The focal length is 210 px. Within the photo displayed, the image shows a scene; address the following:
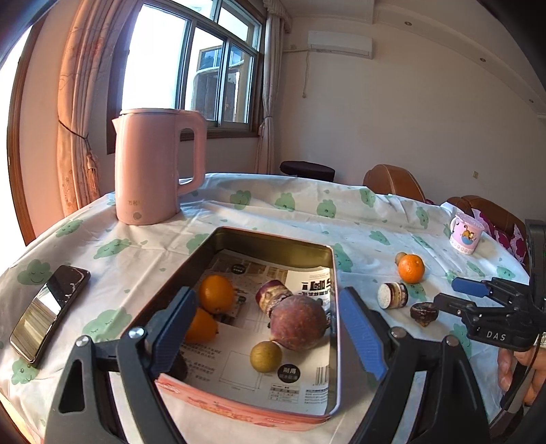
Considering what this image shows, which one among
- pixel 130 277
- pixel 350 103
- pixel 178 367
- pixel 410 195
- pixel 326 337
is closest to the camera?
pixel 178 367

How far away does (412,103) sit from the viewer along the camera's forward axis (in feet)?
5.964

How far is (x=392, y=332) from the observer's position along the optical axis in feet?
0.216

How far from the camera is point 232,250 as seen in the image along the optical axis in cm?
28.1

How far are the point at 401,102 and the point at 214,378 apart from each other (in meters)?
2.851

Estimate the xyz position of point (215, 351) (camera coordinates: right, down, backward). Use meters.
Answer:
(-0.049, 0.111, -0.150)

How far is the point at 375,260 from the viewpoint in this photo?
1.034 feet

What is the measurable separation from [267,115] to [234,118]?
40.7 cm

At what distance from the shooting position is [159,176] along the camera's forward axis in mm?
332

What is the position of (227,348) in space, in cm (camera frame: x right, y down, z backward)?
(-4.0, 11.0, -15.5)

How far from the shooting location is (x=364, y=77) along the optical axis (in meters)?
1.920

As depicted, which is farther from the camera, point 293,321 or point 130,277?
point 130,277

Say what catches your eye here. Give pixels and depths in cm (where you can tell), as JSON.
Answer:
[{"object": "phone", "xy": [50, 318]}, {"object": "purple root", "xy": [297, 327], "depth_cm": 14.1}, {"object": "small green fruit", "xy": [266, 356], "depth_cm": 13.3}]

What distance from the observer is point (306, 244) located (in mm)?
255

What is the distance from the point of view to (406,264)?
0.851ft

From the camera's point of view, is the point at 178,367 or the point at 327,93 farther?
the point at 327,93

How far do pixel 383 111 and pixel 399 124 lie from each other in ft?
0.835

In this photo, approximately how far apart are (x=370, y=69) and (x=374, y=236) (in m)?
2.583
